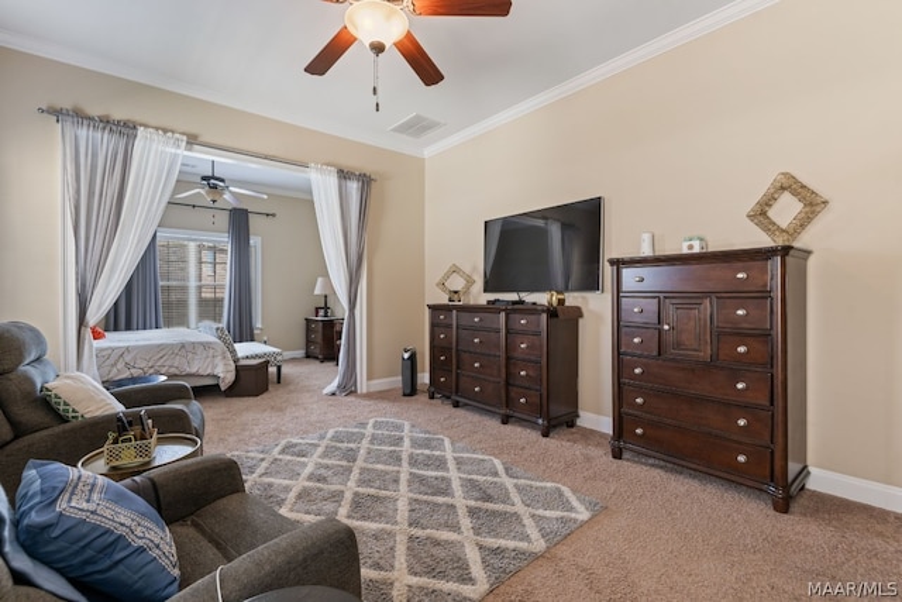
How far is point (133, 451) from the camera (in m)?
1.730
